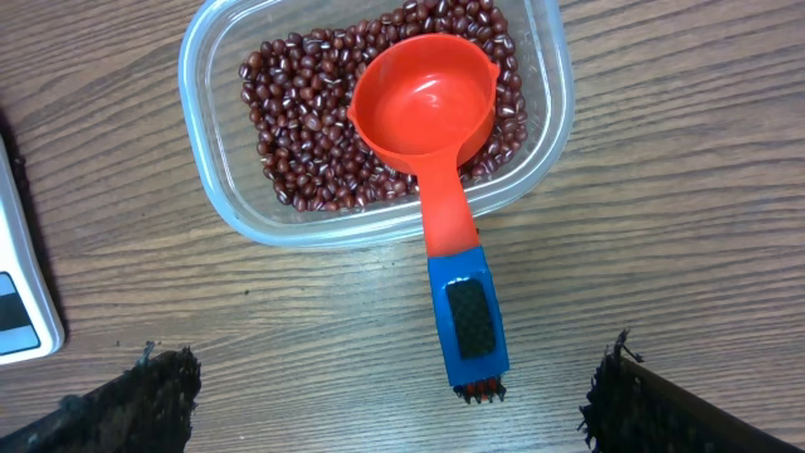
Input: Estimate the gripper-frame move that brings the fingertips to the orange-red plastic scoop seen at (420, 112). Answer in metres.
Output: right 0.010; up 0.038; forward 0.135
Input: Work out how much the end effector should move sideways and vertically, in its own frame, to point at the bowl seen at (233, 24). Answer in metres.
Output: left 0.074; up 0.077
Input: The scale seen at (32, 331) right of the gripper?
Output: no
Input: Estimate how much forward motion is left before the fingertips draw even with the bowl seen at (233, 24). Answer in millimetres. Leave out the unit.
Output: 127
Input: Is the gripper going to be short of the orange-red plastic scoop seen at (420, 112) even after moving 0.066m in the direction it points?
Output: yes
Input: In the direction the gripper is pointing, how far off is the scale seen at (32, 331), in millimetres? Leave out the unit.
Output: 145
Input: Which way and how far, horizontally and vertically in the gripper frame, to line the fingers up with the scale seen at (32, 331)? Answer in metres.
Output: left 0.248; down 0.108
